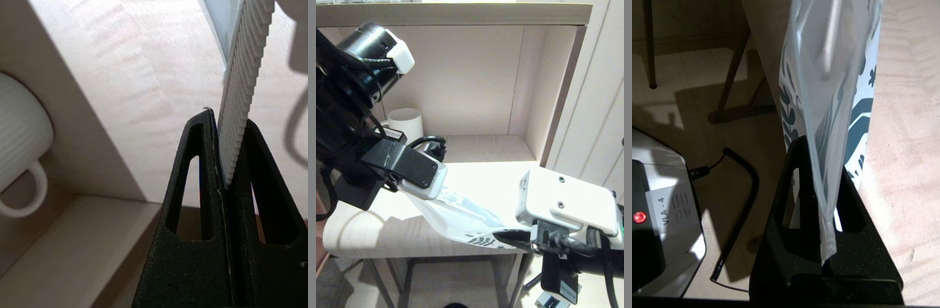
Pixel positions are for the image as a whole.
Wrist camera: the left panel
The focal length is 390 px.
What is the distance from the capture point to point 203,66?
225 mm

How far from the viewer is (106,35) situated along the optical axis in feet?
0.830

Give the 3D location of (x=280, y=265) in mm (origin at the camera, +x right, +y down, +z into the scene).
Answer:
(26, 23, 79)

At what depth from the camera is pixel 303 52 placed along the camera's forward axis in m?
0.187

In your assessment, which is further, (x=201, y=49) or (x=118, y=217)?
(x=118, y=217)

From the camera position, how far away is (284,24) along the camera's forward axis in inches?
7.21

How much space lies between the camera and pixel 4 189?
350mm

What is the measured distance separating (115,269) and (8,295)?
4.19 inches

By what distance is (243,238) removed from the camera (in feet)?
0.281

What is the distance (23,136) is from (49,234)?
113 mm

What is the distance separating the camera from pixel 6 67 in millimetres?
345

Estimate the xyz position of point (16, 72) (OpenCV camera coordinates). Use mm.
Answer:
(-118, -71, 342)

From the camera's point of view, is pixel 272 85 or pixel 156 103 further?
pixel 156 103

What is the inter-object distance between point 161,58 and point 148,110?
0.048 meters

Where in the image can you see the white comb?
[247,53]

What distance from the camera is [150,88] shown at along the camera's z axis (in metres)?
0.261

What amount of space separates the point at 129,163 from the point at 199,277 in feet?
0.842

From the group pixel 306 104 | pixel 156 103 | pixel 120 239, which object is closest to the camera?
pixel 306 104
